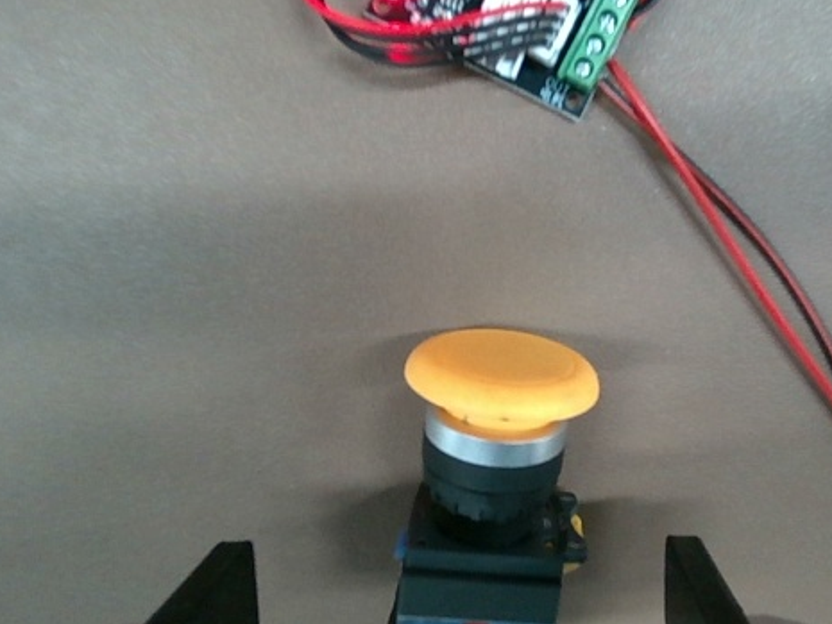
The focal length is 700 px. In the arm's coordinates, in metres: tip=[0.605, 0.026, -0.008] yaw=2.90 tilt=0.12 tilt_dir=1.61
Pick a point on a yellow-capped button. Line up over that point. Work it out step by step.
Yellow-capped button: pixel (500, 378)
Where the gripper would land: (464, 553)
Gap right in the picture: about 0.009 m
Gap up in the picture: about 0.051 m
Picture right, in the arm's axes = (cos(yaw), sin(yaw)) = (cos(2.90), sin(2.90)) = (-0.971, 0.239)
Picture up, in the arm's axes = (-sin(yaw), cos(yaw)) = (-0.239, -0.971)
Move = gap right * picture right + gap up * picture up = 0.009 * (-0.971, 0.239) + 0.051 * (-0.239, -0.971) = (-0.021, -0.047) m
Target = tip + move = (0.605, 0.026) + (-0.021, -0.047) = (0.584, -0.021) m
Distance to move = sqrt((-0.021)^2 + (-0.047)^2) = 0.051 m
Lined up before the move (within 0.02 m)? 0.051 >= 0.02, so no
